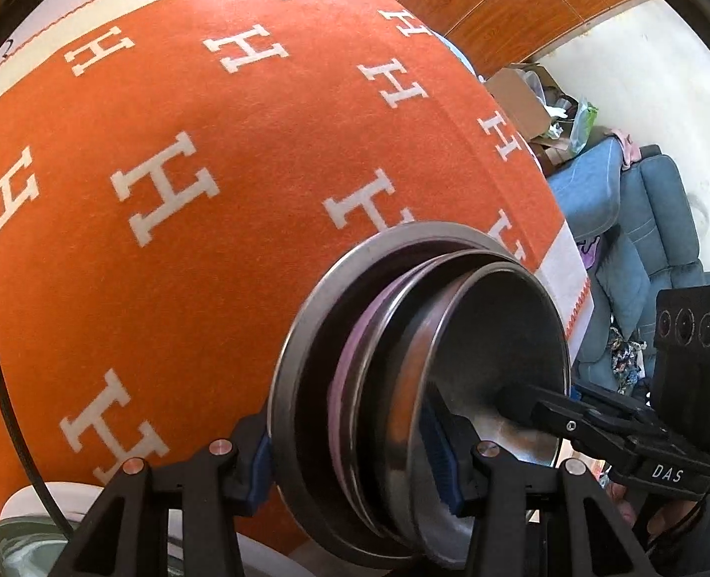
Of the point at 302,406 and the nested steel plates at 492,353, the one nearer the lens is the point at 302,406.
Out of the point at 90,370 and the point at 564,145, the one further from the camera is the point at 564,145.
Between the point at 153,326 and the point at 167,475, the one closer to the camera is the point at 167,475.
